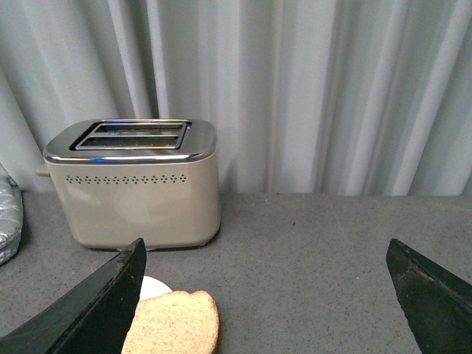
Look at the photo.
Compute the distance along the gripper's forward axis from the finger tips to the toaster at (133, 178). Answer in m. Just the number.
0.282
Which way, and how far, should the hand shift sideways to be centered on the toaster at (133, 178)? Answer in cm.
left by 15.3
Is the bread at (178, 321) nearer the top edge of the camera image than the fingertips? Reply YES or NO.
NO.
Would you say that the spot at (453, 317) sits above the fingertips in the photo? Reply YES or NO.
NO.
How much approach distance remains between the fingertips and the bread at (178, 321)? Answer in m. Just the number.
0.146
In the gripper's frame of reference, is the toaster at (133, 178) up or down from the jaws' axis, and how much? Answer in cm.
down by 13.5
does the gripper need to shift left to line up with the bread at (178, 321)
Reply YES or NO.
YES.
